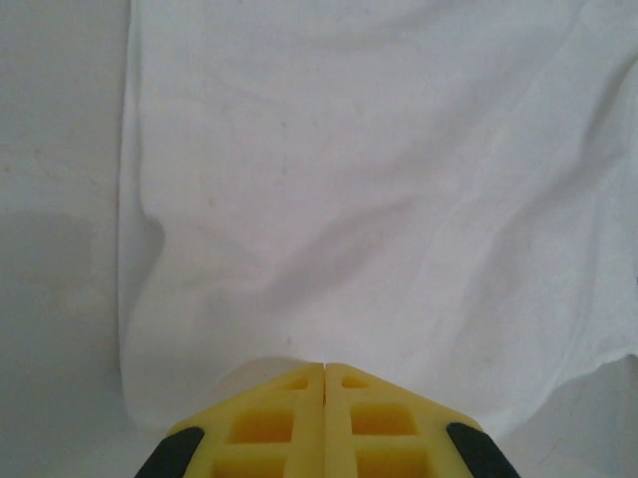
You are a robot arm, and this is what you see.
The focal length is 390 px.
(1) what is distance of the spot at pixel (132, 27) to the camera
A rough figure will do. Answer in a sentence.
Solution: The camera is 0.12 m from the spot at pixel (132, 27).
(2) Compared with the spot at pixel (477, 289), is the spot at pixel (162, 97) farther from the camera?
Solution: no
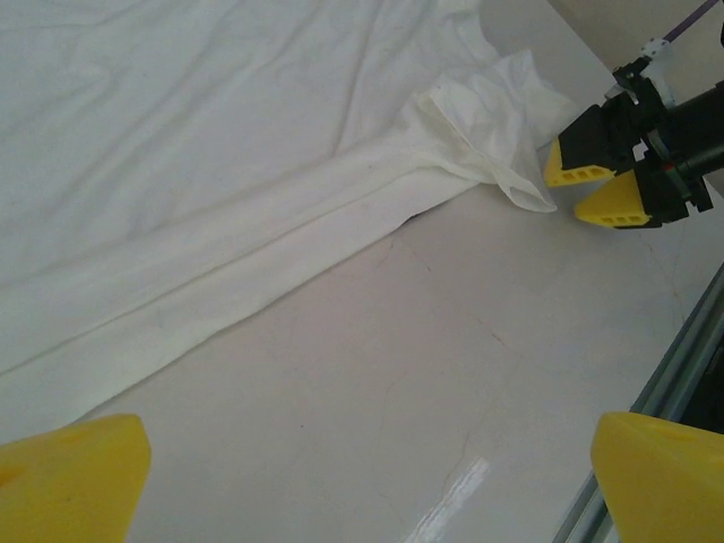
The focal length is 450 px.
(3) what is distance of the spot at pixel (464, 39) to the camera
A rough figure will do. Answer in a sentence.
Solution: The camera is 0.49 m from the spot at pixel (464, 39).
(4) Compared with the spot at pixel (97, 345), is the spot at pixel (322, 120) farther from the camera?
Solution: yes
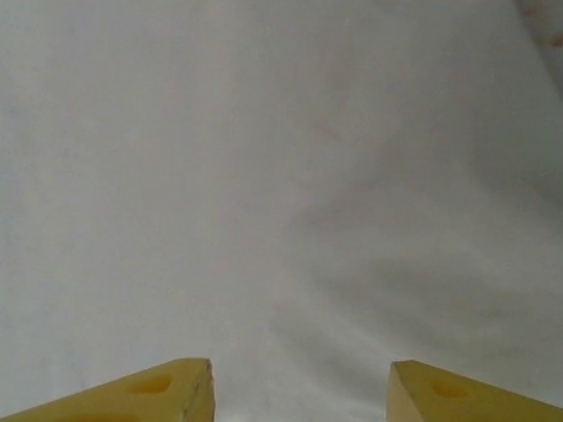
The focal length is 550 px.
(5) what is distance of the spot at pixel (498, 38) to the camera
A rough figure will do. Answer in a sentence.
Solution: The camera is 0.12 m from the spot at pixel (498, 38).
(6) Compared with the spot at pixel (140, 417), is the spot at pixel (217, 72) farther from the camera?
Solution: yes
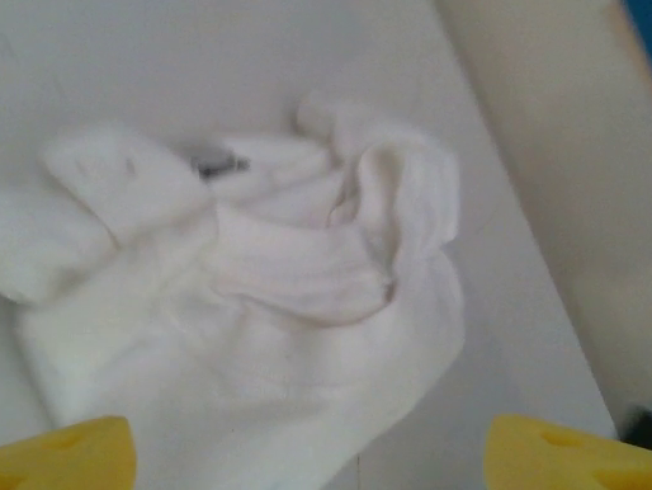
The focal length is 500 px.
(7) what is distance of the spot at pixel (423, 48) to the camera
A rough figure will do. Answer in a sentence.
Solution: The camera is 0.45 m from the spot at pixel (423, 48).
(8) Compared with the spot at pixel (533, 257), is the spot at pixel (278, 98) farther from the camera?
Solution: no
